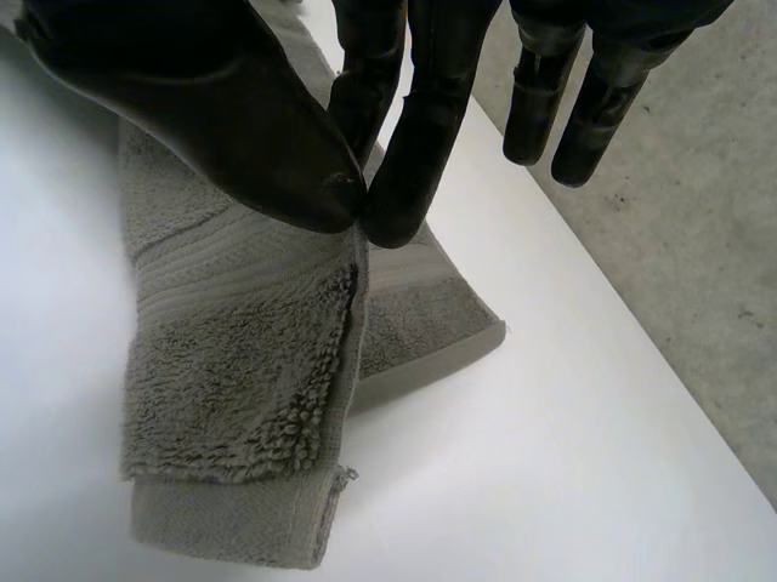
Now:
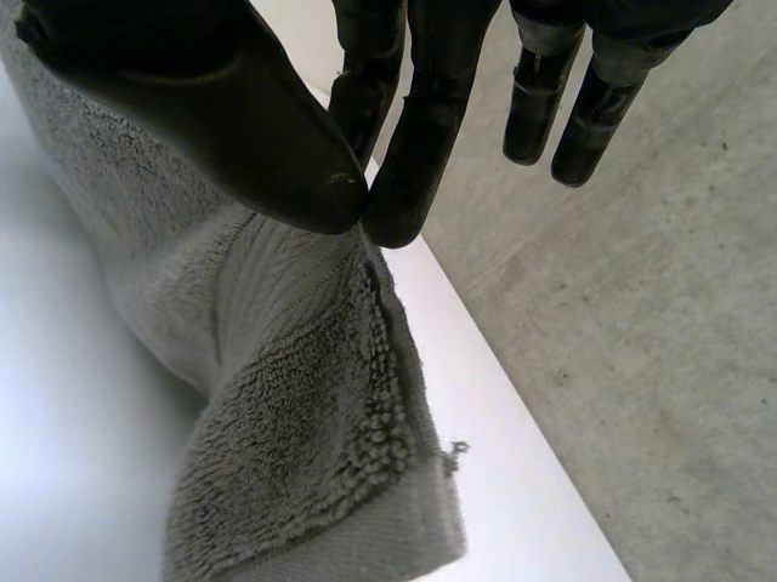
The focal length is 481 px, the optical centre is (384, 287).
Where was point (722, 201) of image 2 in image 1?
out of view
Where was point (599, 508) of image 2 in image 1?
[660, 333]
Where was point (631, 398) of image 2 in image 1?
[701, 212]
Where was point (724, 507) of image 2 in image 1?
out of view
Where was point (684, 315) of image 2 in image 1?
[772, 106]
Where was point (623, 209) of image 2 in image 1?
out of view
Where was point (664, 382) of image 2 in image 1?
[741, 189]
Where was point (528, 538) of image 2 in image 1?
[591, 357]
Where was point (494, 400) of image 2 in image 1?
[545, 230]
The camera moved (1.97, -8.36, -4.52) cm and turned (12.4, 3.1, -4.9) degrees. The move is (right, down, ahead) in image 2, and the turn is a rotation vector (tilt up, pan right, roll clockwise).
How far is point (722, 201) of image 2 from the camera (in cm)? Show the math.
Same point in image 1: out of view, so can't triangulate
Depth by eye: about 61.3 cm
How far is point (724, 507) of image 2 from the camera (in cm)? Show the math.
Same point in image 1: out of view, so can't triangulate
Depth by eye: about 57.8 cm
